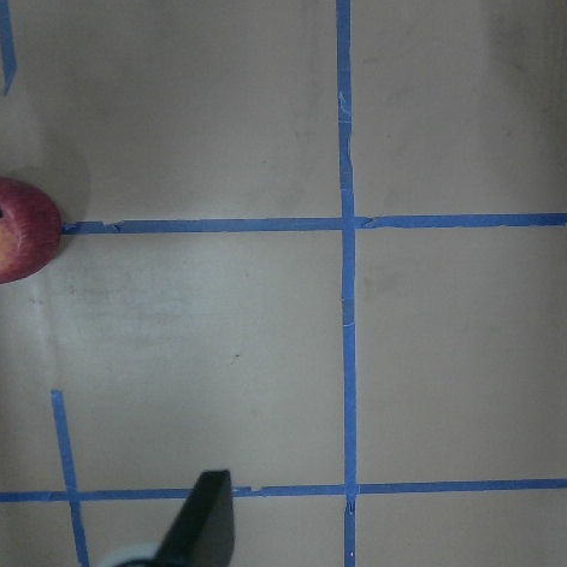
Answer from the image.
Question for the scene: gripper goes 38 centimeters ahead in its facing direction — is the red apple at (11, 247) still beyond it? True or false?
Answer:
False.
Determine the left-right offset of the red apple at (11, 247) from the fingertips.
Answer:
0.244 meters left, roughly.
